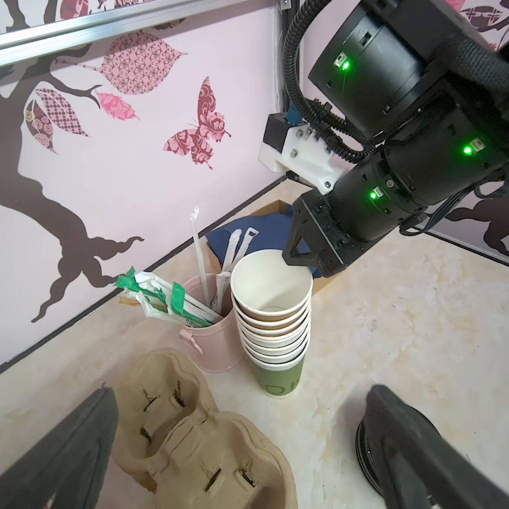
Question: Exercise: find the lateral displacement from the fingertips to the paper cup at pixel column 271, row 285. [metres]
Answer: right: 0.041

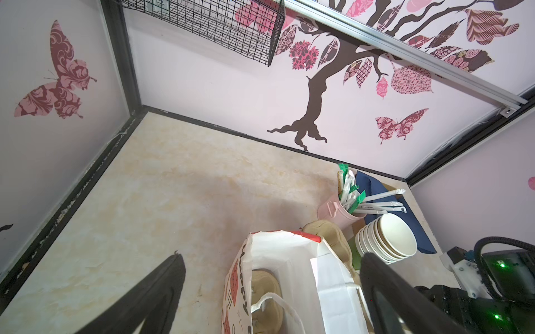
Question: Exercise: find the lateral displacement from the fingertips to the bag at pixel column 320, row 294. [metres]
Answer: right: 0.068

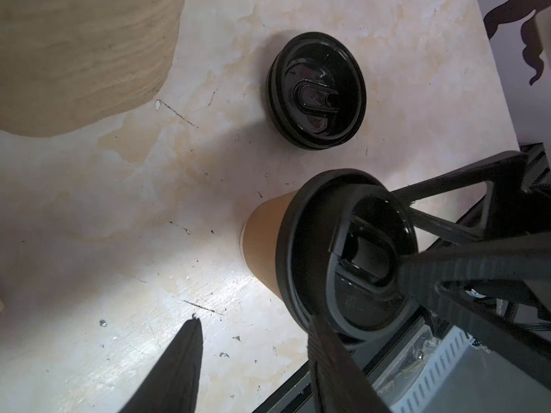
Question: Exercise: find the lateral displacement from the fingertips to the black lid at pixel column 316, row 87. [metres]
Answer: right: 0.058

